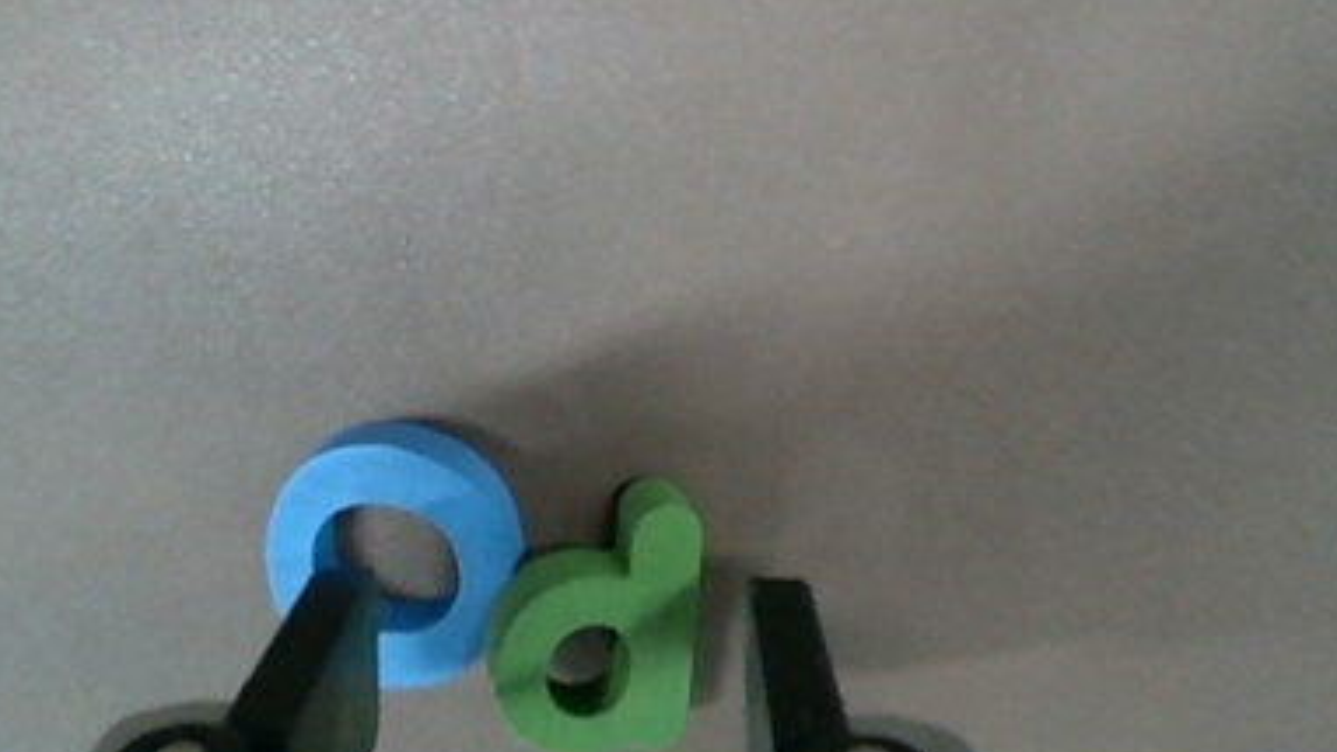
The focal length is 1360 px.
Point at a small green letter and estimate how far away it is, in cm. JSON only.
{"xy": [635, 589], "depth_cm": 16.1}
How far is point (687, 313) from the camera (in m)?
0.162
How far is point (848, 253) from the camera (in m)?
0.158
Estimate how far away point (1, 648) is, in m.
0.187
